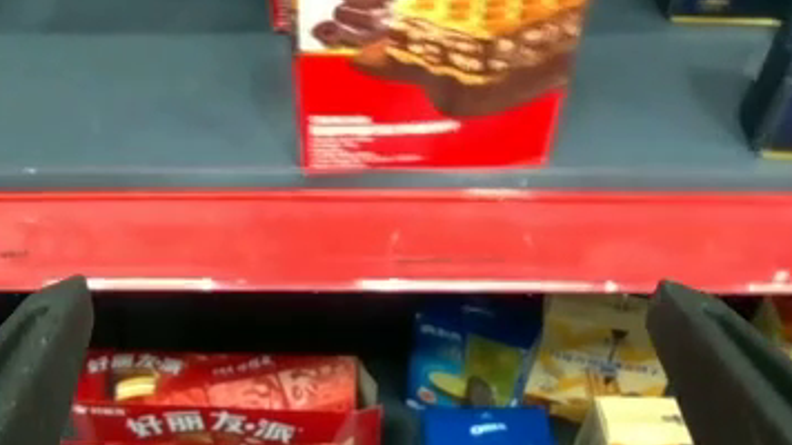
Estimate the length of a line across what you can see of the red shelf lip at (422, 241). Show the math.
Real size ≈ 3.5 cm
Endpoints: (422, 190), (422, 290)
Size in pixels = 290 - 190 = 100 px
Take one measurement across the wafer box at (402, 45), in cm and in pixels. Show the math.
Real size ≈ 8.7 cm
Endpoints: (297, 45), (577, 45)
Size in pixels = 577 - 297 = 280 px
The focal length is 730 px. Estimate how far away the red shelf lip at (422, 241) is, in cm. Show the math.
Depth = focal length · real size / size in pixels = 730 · 3.5 / 100 = 25.6 cm
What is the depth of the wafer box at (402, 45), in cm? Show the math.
Depth = focal length · real size / size in pixels = 730 · 8.7 / 280 = 22.7 cm
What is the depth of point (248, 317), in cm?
67.9
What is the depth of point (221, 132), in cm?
26.6
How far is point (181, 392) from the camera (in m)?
0.528
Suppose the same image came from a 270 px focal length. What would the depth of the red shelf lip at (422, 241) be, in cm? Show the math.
Depth = focal length · real size / size in pixels = 270 · 3.5 / 100 = 9.4 cm
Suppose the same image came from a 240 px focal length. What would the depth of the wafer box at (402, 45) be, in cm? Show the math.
Depth = focal length · real size / size in pixels = 240 · 8.7 / 280 = 7.5 cm
